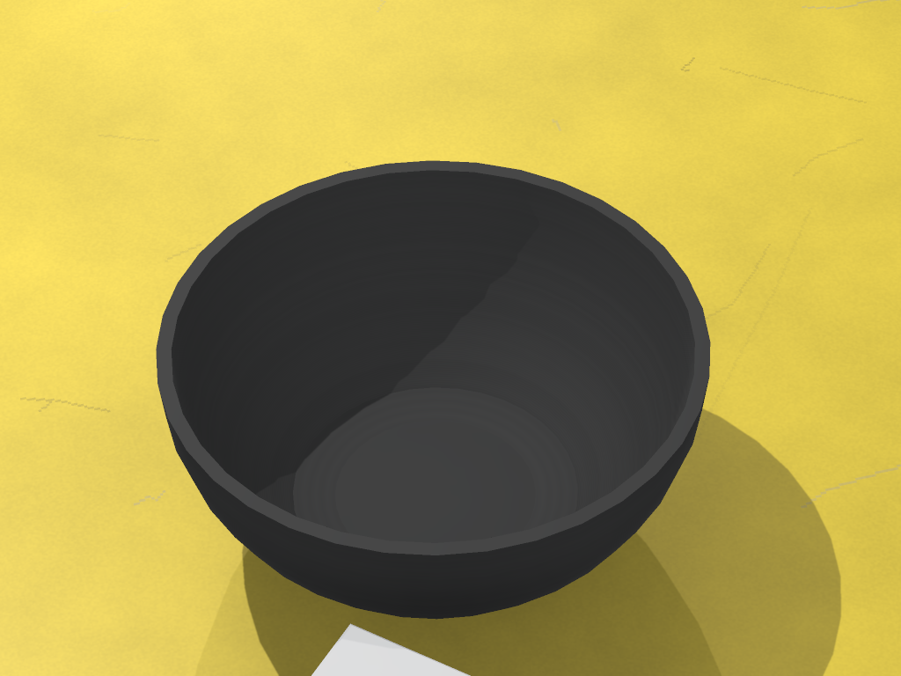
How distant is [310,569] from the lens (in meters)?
0.585

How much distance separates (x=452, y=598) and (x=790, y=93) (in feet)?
0.654

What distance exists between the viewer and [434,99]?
73.4cm

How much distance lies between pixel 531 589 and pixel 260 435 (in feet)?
0.262

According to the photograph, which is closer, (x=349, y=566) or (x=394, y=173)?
(x=349, y=566)

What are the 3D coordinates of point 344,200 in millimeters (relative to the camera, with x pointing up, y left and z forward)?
(28, 22, 647)

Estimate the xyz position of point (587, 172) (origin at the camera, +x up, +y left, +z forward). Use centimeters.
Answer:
(3.8, -3.1, 71.5)

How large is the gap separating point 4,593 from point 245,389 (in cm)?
6.4

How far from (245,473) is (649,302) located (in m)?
0.089

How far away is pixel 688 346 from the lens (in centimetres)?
61.6

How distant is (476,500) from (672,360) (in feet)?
0.165

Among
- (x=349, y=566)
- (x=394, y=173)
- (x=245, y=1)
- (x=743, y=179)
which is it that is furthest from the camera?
(x=245, y=1)

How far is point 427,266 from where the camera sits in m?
0.658

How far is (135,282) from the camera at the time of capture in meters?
0.691

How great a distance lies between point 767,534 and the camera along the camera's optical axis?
637 millimetres

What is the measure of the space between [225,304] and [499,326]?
6.0 cm

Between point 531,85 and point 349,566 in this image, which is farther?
point 531,85

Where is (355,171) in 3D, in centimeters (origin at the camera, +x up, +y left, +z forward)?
(3.4, 2.0, 64.6)

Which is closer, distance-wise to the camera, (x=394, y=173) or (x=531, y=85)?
(x=394, y=173)

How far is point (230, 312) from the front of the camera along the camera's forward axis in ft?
2.094

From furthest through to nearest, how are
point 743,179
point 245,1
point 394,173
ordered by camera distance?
point 245,1, point 743,179, point 394,173

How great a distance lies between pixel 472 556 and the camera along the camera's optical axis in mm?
573

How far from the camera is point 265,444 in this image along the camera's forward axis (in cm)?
64.1
